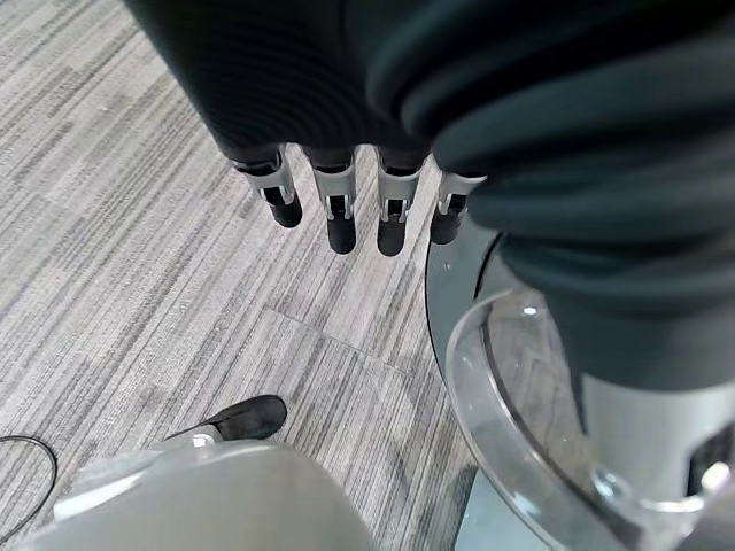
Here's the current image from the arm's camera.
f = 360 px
the spot at 312,412 distance to camera	60.7 cm
relative depth the spot at 43,59 wrt the spot at 423,158	49.2 cm
depth reading for the spot at 652,490	7.1 cm
lens-to-spot at 208,234 distance	62.0 cm
depth of the spot at 673,460	6.7 cm
the spot at 43,59 ↔ the spot at 633,356 distance	90.9 cm
the spot at 633,356 range from camera	6.2 cm
